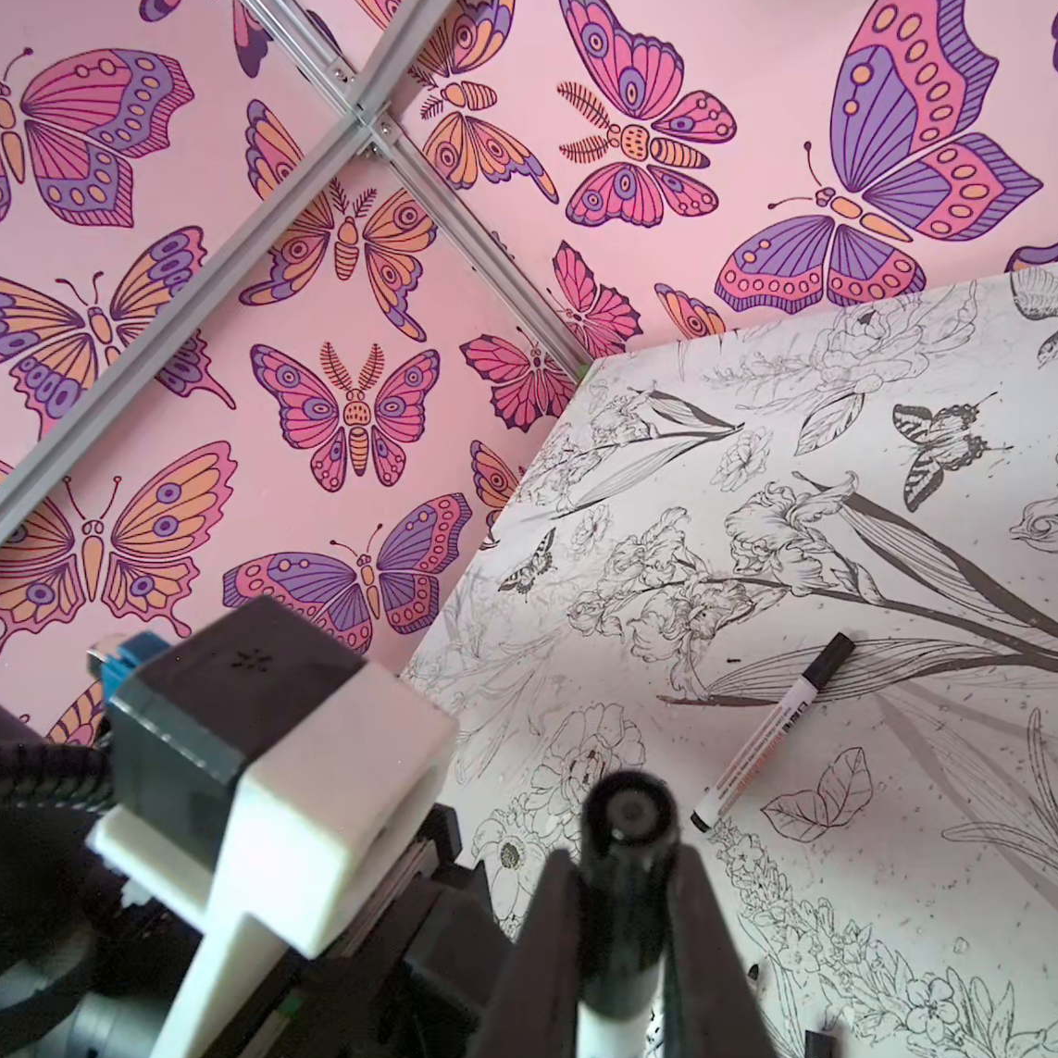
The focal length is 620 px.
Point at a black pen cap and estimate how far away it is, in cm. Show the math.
Pixel: (630, 812)
Opposite edges: (621, 1017), (632, 770)
Span in pixels = √((632 - 621)² + (1017 - 770)²) = 247 px
Real span ≈ 3.4 cm
Depth = focal length × real span / span in pixels = 620 × 3.4 / 247 = 8.5 cm
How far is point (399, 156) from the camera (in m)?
0.732
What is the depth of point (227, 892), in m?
0.098
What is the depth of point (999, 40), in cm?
37.3
